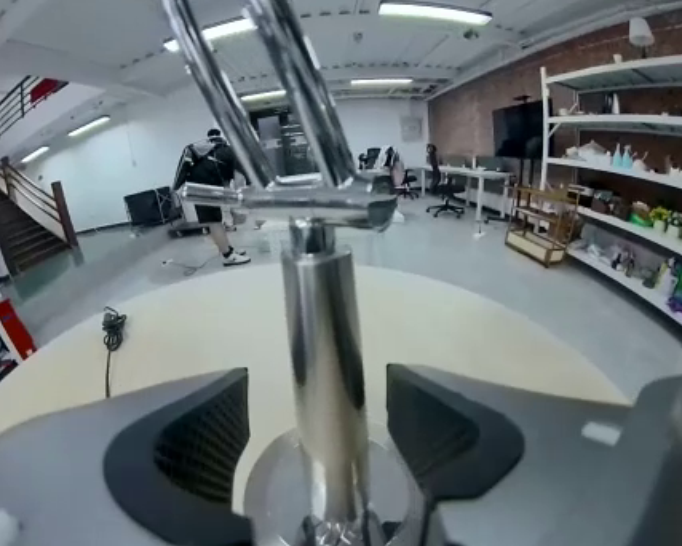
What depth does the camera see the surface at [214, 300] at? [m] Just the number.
0.479

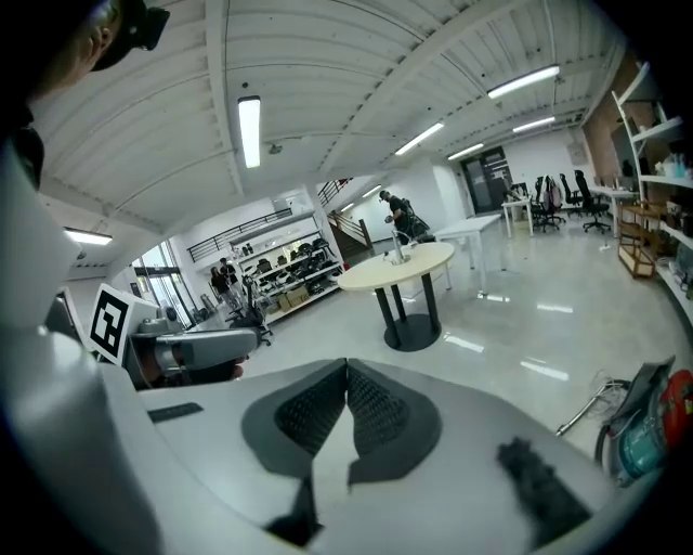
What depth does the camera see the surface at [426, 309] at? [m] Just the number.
1.793

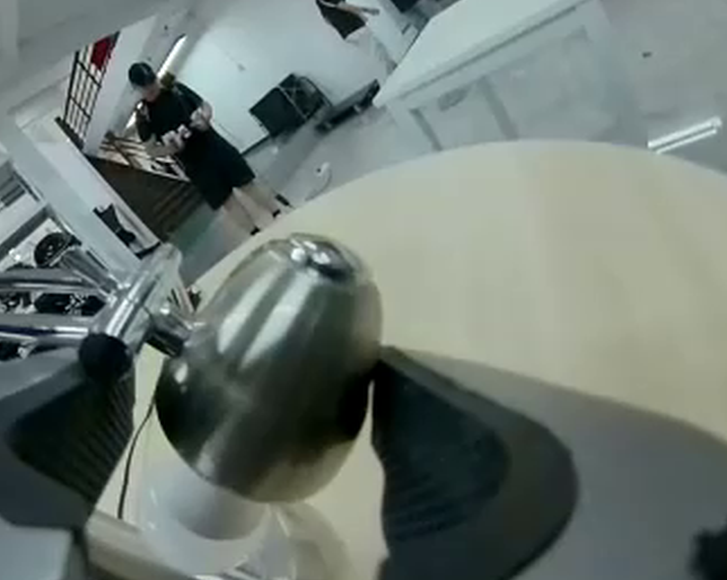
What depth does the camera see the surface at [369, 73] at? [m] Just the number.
3.967

